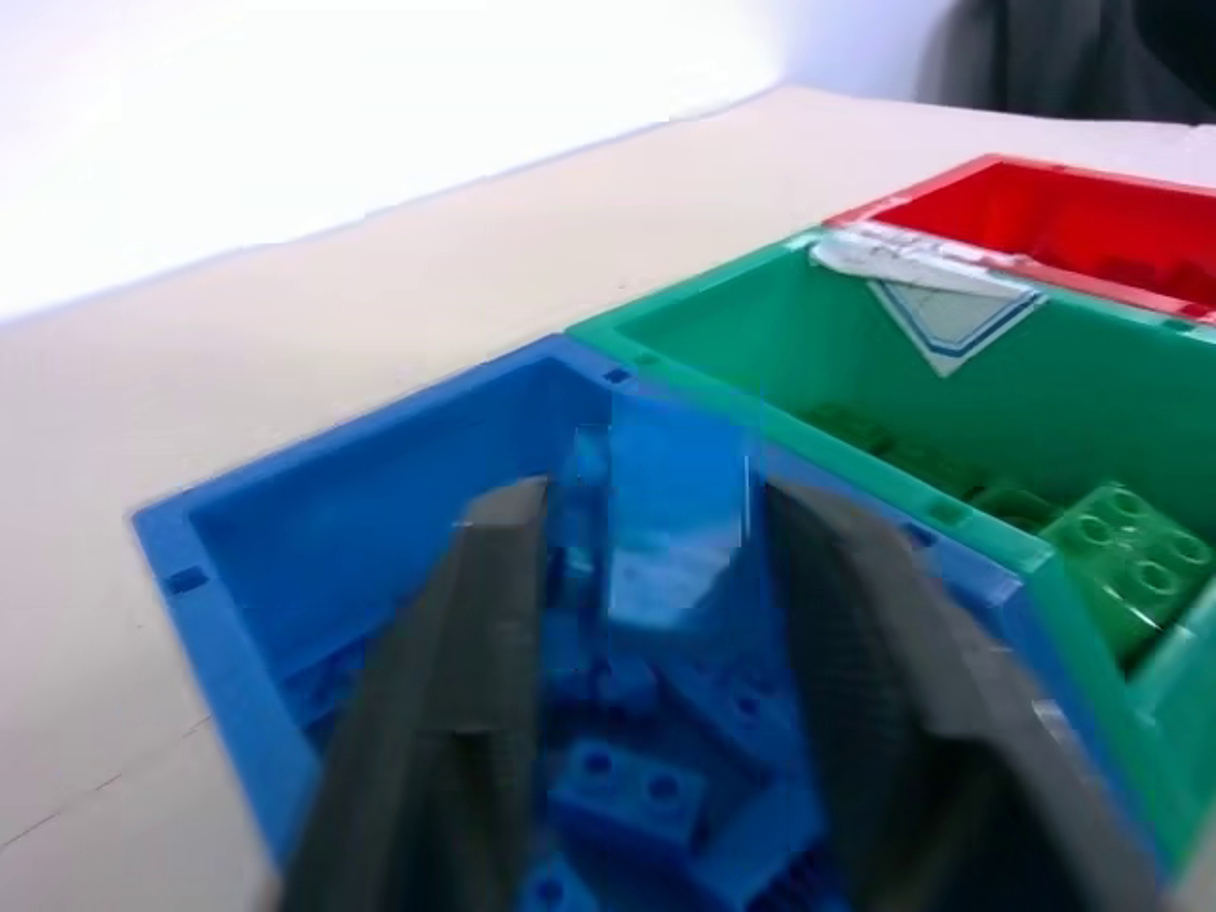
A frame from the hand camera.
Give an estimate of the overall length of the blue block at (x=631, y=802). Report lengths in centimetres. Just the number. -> 3.3
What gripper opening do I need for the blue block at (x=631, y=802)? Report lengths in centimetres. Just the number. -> 2.1
